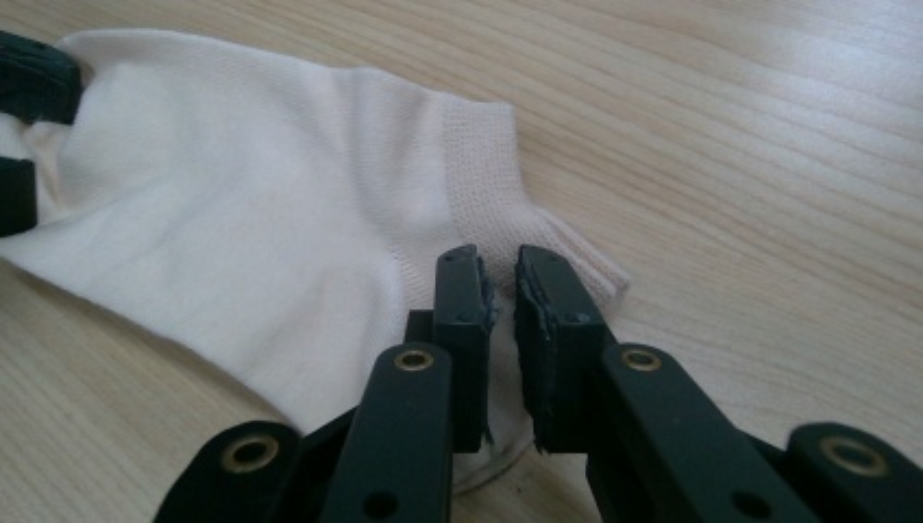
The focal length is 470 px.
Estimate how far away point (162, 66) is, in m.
0.139
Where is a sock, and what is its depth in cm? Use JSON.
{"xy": [249, 208], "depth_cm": 11.9}
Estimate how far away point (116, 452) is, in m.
0.111
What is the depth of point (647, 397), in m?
0.061
